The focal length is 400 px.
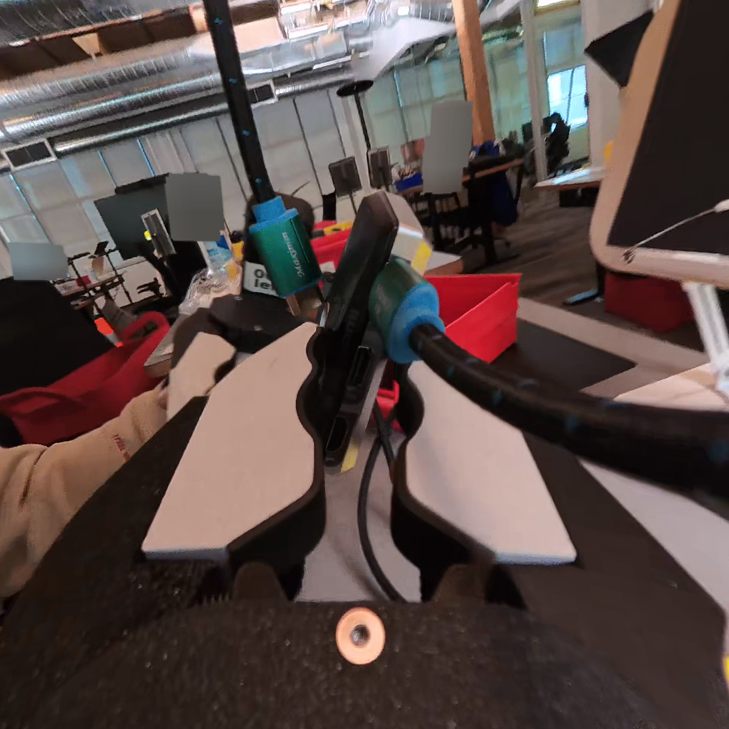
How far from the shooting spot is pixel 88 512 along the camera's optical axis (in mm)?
68

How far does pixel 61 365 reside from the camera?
43.56 inches

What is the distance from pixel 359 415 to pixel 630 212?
1.221ft

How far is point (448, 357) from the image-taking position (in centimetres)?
8.0

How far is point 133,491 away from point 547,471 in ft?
0.252

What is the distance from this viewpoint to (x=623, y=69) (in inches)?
64.03

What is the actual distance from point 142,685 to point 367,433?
0.451 meters

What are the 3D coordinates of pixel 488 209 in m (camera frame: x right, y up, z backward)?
(1.112, 1.400, -3.589)

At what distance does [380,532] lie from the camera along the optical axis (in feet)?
1.196

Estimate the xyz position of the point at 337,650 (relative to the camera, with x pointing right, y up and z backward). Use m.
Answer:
(-0.003, -0.035, -0.049)

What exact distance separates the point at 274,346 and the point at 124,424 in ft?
1.090

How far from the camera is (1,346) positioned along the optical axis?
1002 mm

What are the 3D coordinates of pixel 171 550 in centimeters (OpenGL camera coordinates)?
(-3.0, -2.9, -6.3)

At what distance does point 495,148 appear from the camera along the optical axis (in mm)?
3639

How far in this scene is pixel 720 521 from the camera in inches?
11.45

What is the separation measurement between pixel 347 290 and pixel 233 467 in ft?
0.217

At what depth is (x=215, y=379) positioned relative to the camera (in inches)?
9.23

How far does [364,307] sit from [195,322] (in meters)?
0.187
